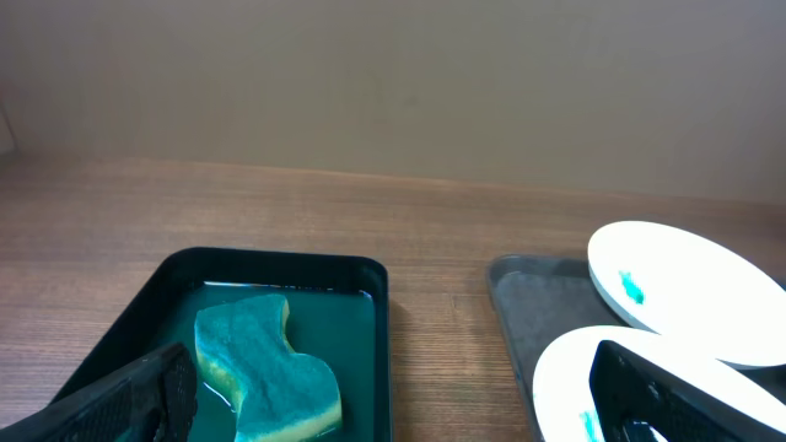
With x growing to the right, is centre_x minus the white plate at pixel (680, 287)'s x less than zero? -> Yes.
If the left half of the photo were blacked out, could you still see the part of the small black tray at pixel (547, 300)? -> Yes.
